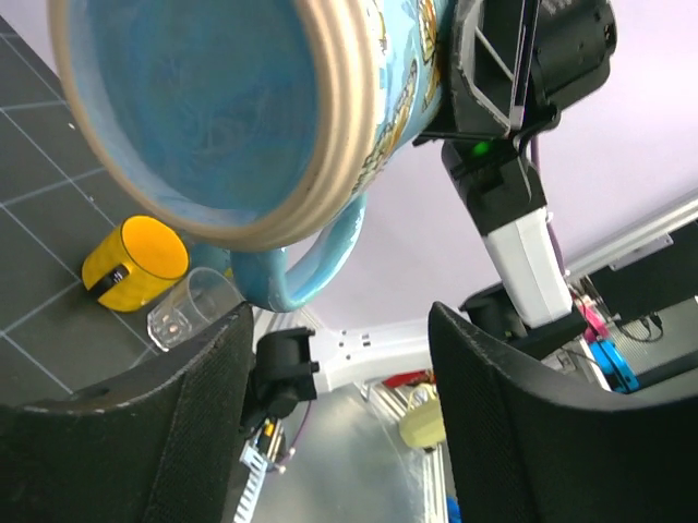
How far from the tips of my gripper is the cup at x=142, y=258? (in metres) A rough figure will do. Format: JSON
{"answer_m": 0.38}
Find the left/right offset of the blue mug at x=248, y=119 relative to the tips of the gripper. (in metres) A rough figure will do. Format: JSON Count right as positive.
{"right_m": -0.02}
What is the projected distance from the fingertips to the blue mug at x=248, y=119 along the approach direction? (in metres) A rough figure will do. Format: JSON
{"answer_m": 0.01}
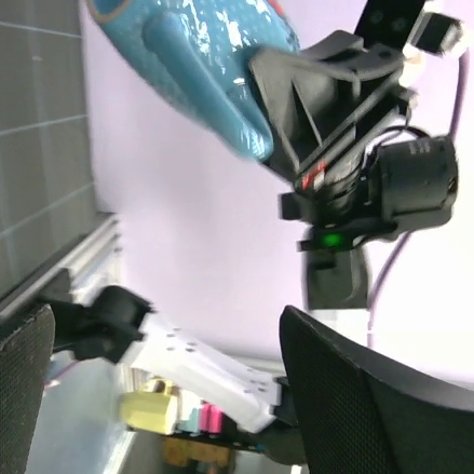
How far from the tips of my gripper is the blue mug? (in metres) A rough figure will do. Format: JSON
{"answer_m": 0.13}
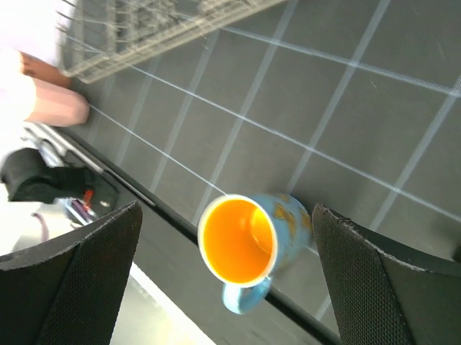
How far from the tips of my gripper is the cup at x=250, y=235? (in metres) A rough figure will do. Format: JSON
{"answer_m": 0.23}
